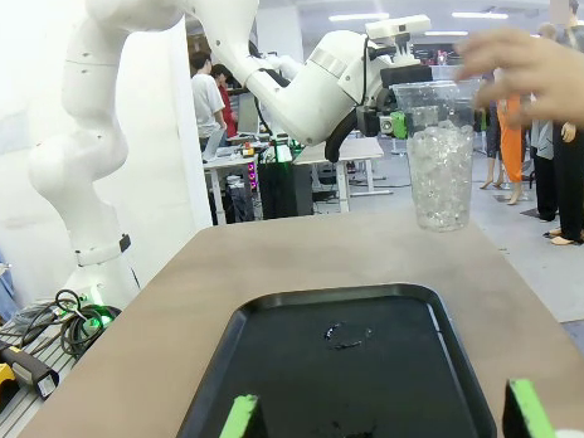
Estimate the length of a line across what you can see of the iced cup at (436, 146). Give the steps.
True size ≈ 14.6 cm
Opposite edges: (436, 82), (436, 230)
Size in pixels = 230 - 82 = 148 px
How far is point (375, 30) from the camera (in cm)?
48.5
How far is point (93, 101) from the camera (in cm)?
75.2
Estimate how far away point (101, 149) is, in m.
0.81
